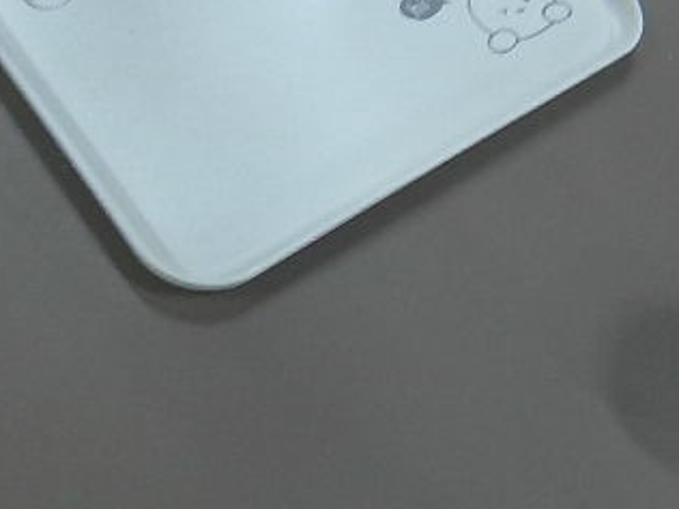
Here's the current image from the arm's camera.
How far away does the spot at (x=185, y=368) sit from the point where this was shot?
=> The spot at (x=185, y=368) sits about 15.2 inches away.
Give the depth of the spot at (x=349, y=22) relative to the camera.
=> Close to 19.3 inches.
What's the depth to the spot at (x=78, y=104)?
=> Maybe 16.8 inches.
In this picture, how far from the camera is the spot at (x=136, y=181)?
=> Estimated at 16.4 inches.
